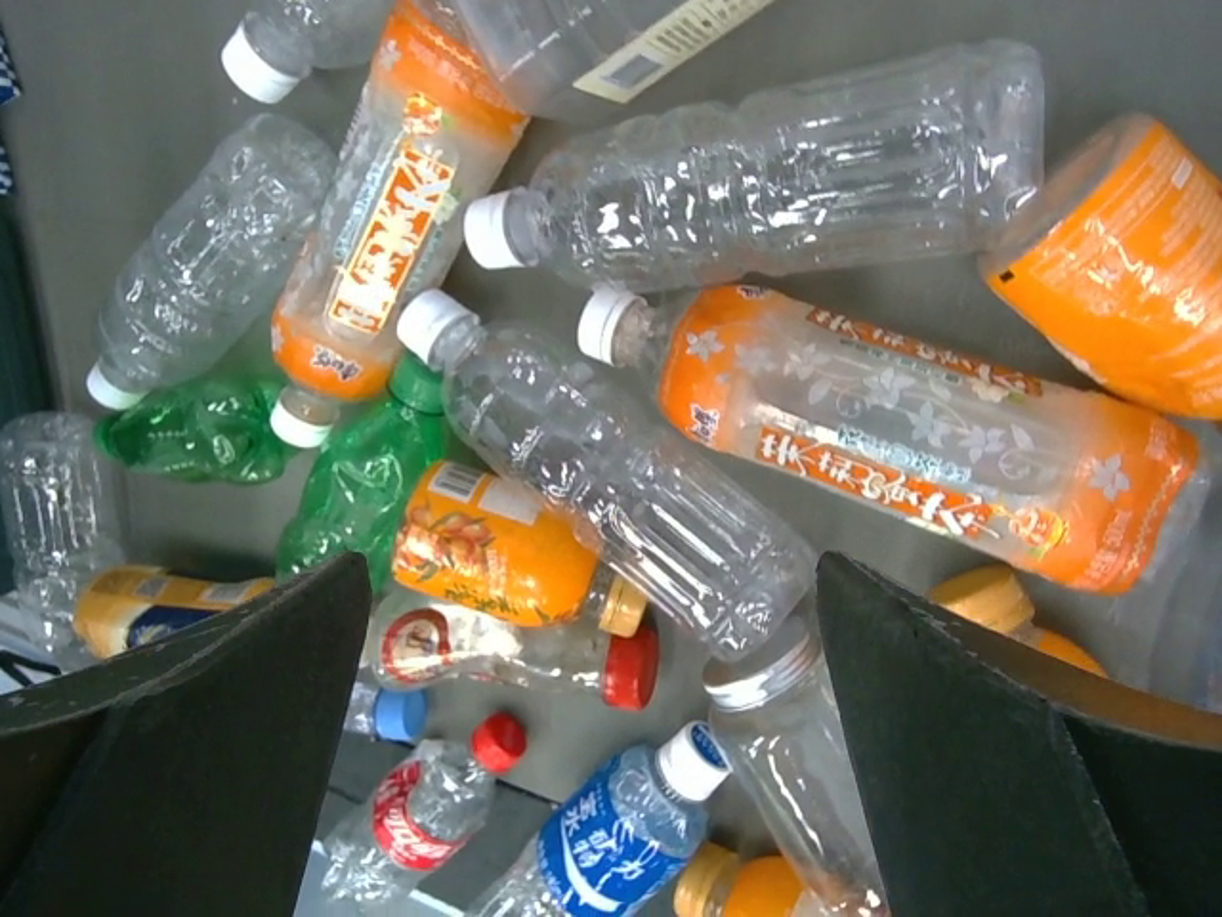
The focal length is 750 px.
Question: Which direction, left or right, in the image should the small orange bottle at pixel x=986, y=597 be carried to place it onto the red cap at pixel x=499, y=744?
Answer: left

Question: In the camera's view, should the gripper head left or right to get from the red cap at pixel x=499, y=744 to the small orange bottle at pixel x=986, y=597?
Answer: right

Question: Which of the flower-printed orange bottle at pixel x=1062, y=482 or the red cap at pixel x=499, y=744 would a compact lightbox more easily hold for photographing?
Answer: the red cap

Question: Which of the red cap at pixel x=499, y=744 or the flower-printed orange bottle at pixel x=1062, y=482 would need the larger backdrop to be photographed in full?
Answer: the flower-printed orange bottle

